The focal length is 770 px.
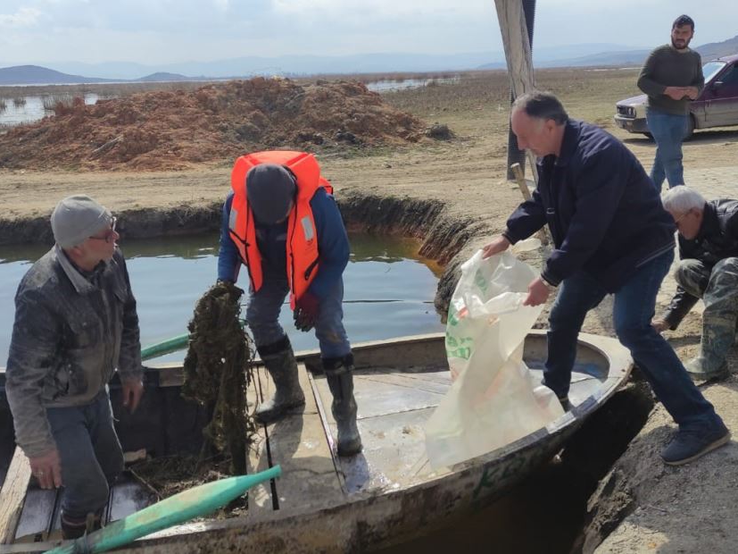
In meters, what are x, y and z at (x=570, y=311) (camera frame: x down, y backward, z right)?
(0.19, -4.30, 1.11)

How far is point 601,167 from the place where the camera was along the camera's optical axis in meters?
3.64

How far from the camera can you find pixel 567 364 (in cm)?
460

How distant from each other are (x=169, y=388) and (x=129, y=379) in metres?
1.22

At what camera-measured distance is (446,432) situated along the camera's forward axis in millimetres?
3976

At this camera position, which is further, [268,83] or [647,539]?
[268,83]

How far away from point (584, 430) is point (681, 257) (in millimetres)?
1341

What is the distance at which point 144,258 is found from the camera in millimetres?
12337

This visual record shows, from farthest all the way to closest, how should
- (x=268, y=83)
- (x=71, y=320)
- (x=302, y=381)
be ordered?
1. (x=268, y=83)
2. (x=302, y=381)
3. (x=71, y=320)

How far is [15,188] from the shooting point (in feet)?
53.1

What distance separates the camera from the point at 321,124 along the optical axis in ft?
74.8

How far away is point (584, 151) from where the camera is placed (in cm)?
370

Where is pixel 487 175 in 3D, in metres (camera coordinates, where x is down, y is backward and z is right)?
(-1.92, -14.77, 2.24)

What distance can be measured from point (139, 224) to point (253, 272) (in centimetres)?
954

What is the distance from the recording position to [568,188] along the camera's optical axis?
3825 millimetres

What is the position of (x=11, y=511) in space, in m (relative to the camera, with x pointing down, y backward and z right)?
(1.19, -3.86, -1.81)

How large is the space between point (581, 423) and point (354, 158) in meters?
15.4

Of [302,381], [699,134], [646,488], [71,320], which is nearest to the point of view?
[71,320]

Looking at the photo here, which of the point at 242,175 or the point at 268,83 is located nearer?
the point at 242,175

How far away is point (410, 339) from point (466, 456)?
185cm

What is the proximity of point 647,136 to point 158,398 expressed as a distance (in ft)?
50.1

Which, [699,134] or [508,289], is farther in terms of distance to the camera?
[699,134]

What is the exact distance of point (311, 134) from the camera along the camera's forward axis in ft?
72.0
